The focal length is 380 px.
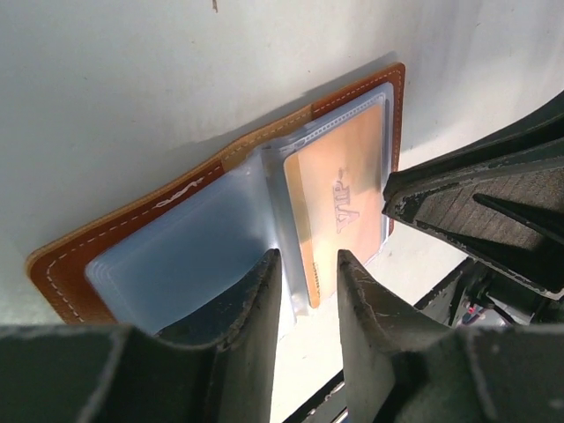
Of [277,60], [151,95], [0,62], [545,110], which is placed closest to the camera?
[0,62]

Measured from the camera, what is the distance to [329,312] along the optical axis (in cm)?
22.5

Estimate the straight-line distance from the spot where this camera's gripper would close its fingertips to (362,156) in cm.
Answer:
5.4

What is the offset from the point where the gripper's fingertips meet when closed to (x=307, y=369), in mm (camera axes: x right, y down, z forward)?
(6, 81, 87)

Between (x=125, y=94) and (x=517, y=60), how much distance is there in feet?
0.970

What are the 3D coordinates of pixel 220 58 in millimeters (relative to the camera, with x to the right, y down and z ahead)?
(-18, -45, 114)

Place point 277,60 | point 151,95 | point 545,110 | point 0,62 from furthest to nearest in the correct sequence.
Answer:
1. point 545,110
2. point 277,60
3. point 151,95
4. point 0,62

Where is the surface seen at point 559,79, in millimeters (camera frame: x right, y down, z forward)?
(297, -141, 380)

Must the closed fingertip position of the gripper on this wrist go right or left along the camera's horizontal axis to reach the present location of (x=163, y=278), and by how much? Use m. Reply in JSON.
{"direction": "left", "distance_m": 0.047}

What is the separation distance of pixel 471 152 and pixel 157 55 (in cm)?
12.9

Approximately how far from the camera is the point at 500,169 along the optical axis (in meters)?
0.142

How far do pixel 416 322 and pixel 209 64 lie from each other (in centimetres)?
8.9

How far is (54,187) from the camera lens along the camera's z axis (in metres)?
0.097

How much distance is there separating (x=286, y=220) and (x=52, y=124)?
0.277 ft

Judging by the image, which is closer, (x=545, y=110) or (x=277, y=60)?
(x=277, y=60)

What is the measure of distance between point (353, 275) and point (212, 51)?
77 millimetres

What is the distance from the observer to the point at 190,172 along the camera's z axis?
121 mm

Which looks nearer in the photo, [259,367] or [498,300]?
[259,367]

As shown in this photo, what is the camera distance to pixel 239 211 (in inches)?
5.29

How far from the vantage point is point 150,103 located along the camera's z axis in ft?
0.344

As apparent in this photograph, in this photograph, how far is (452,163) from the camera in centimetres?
15.7

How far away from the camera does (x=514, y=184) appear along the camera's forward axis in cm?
14.6

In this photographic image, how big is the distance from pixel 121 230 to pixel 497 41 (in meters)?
0.257

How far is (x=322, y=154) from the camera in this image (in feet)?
0.487

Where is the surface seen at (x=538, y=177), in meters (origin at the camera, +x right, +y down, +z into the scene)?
(0.103, -0.014, 0.143)

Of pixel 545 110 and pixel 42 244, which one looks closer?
pixel 42 244

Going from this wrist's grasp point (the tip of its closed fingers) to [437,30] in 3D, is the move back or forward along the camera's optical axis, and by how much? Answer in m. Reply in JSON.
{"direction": "forward", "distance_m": 0.036}
